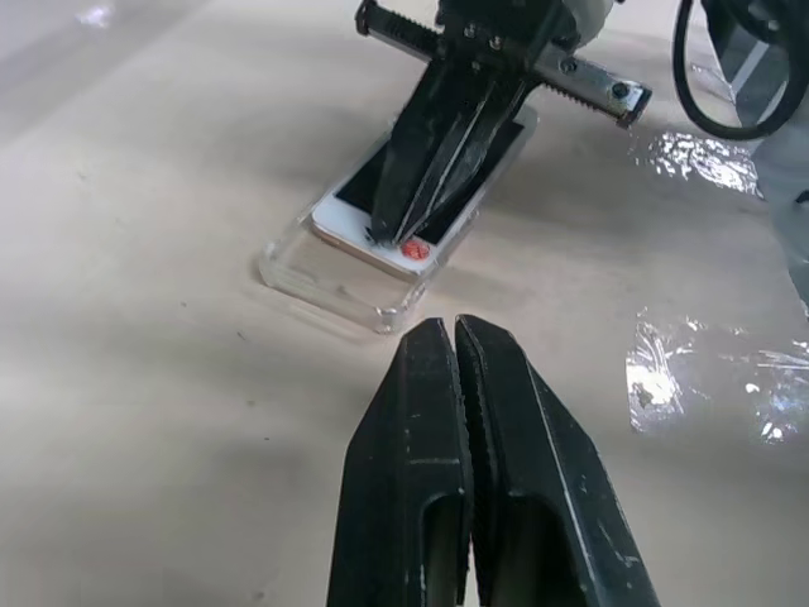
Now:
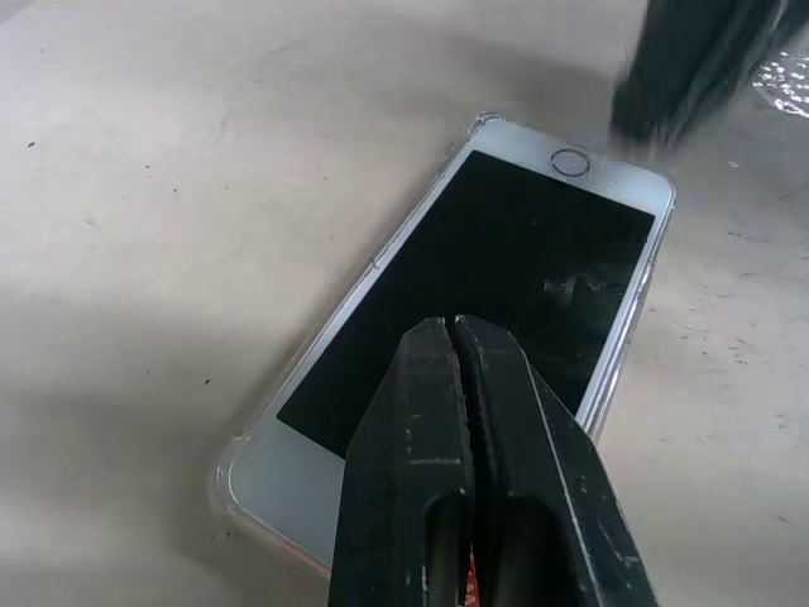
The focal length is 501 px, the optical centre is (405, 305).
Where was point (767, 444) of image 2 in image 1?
[529, 344]
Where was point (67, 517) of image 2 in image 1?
[90, 373]
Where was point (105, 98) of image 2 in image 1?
[122, 149]
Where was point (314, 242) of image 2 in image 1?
[254, 233]
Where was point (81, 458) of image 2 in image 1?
[99, 345]
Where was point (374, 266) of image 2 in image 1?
[290, 246]
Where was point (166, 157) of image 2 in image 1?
[161, 184]
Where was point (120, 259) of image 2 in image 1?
[128, 243]
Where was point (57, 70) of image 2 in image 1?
[90, 132]
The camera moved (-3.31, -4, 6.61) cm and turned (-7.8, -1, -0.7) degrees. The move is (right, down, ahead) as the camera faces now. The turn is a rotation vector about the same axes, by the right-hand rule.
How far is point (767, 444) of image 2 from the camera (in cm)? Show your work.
In image 1: (529, 344)
Lens distortion: small
With the camera's turn undone = (529, 344) rotated by (7.8, 1, 0.7) degrees = (538, 277)
Parallax in x = 538 − 767 = -229 px
Pixels from centre = 538 − 405 = 133 px
Depth = (focal length × move right − pixels from centre × move ahead) / parallax = (501 × (-3.31) − 133 × 6.61) / (-229) = (-1658.31 − 879.13) / (-229) = -2537.44 / (-229) = 11.1 cm
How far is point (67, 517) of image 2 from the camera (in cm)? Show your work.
In image 1: (90, 373)
Lens distortion: small
With the camera's turn undone = (90, 373) rotated by (7.8, 1, 0.7) degrees = (104, 300)
Parallax in y = 300 − 517 = -217 px
Pixels from centre = 300 − 305 = -5 px
Depth = (focal length × move down − pixels from centre × move ahead) / parallax = (501 × (-4) − (-5) × 6.61) / (-217) = (-2004 − (-33.05)) / (-217) = -1970.95 / (-217) = 9.1 cm
